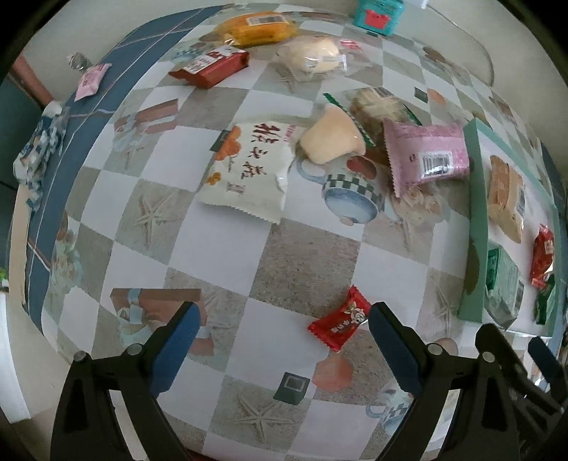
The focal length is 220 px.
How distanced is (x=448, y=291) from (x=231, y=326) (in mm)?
183

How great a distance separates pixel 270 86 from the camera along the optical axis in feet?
0.60

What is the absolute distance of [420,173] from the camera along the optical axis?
14.0 centimetres

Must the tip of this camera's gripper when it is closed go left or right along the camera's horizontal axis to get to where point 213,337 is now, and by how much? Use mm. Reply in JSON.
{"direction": "left", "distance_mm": 50}

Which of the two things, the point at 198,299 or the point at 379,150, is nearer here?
the point at 198,299

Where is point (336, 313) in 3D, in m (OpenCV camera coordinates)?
(0.035, 0.046, 0.136)

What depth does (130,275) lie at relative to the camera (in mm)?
150

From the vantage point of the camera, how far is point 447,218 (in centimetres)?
16.0

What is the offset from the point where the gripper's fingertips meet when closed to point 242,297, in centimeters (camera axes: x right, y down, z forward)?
(-2.8, 0.3, 1.8)

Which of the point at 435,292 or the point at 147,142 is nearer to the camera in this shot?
the point at 435,292

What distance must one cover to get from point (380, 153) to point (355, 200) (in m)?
0.06

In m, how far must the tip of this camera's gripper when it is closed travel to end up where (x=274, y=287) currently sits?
0.02

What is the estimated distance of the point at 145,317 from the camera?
0.470 feet

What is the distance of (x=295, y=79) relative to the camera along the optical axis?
18.4 cm

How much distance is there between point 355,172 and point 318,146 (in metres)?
0.04

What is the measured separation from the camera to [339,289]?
150 millimetres

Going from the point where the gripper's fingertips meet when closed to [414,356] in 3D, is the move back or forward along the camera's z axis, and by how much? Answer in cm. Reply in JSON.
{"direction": "back", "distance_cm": 6.9}

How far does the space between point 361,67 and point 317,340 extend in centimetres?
30.2

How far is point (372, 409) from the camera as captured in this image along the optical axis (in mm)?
130

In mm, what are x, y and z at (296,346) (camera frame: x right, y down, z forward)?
(9, 73, 142)

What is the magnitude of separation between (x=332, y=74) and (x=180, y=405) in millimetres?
359

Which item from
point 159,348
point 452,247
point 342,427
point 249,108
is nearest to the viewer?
point 159,348

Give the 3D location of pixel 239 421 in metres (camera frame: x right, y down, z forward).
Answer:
(-0.035, 0.142, 0.128)

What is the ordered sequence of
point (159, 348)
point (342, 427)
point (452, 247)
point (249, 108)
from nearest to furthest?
1. point (159, 348)
2. point (342, 427)
3. point (452, 247)
4. point (249, 108)

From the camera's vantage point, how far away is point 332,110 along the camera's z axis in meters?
0.13

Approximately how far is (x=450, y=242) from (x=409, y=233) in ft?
0.16

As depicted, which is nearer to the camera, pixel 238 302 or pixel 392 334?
pixel 392 334
